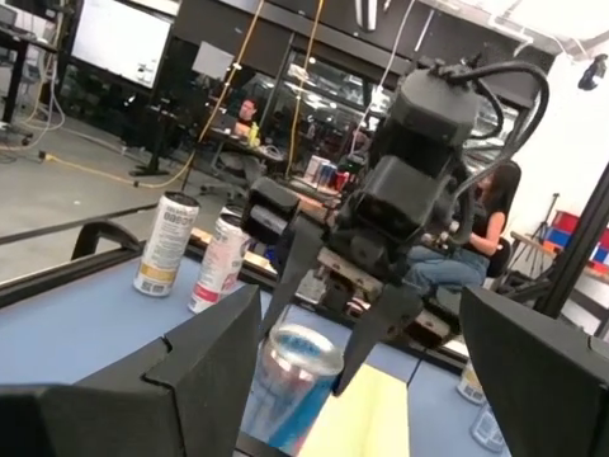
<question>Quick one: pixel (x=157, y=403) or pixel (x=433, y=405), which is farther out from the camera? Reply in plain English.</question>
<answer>It's pixel (x=433, y=405).</answer>
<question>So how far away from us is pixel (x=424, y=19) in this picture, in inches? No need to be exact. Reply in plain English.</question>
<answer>Pixel (x=424, y=19) sits about 173 inches away.</answer>
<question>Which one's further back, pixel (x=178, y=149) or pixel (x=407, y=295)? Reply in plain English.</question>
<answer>Pixel (x=178, y=149) is farther.</answer>
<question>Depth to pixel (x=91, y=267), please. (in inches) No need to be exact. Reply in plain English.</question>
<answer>Maybe 24 inches.</answer>
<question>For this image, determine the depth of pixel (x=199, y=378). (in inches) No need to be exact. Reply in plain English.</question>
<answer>Approximately 3 inches.</answer>
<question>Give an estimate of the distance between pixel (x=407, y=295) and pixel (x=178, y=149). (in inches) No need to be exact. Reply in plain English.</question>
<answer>My estimate is 172 inches.</answer>
